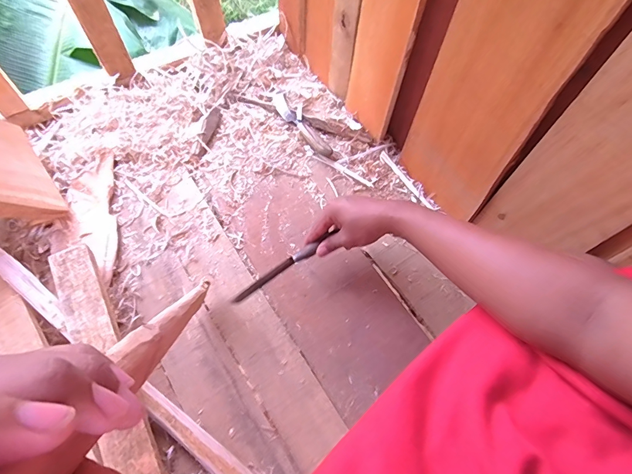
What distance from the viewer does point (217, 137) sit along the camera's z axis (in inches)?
29.15

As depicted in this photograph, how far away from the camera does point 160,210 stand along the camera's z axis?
0.665 meters

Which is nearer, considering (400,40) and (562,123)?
(562,123)

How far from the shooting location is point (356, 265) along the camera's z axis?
62.9 centimetres

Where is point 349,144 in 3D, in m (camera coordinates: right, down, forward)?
(0.064, -0.178, 0.731)

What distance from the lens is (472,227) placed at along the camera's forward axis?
43.9 cm

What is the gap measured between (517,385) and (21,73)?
1.699 m

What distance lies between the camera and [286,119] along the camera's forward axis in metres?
0.749

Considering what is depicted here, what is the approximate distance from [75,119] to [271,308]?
52.0cm

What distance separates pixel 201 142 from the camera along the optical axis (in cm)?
71.8

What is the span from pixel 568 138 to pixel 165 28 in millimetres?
1713

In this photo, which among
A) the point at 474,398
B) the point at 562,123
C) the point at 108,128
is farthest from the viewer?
the point at 108,128

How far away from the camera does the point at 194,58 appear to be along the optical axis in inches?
30.86

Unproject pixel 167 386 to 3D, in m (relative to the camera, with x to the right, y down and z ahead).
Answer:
(-0.210, 0.211, 0.535)

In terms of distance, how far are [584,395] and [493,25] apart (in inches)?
15.66

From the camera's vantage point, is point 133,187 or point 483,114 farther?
point 133,187

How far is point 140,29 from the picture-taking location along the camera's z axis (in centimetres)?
157.2

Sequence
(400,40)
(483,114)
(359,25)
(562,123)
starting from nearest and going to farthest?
(562,123), (483,114), (400,40), (359,25)

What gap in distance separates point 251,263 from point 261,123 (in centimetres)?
29.8

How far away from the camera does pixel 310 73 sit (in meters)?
0.821

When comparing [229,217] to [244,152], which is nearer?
[229,217]

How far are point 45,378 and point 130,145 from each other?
67.4 cm

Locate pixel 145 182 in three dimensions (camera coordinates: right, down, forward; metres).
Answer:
(-0.309, -0.099, 0.687)
